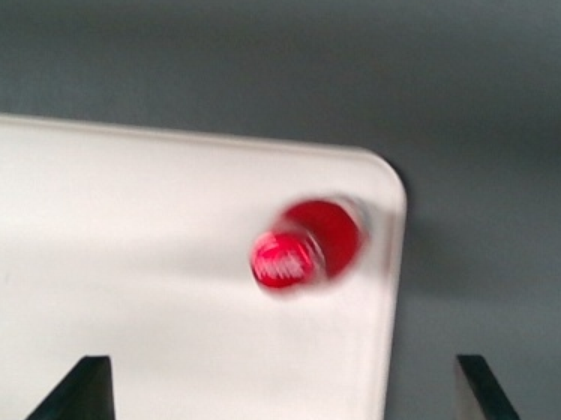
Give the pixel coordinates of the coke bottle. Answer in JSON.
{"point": [303, 245]}
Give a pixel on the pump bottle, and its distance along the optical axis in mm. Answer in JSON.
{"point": null, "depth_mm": null}
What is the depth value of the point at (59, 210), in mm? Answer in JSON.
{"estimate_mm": 453}
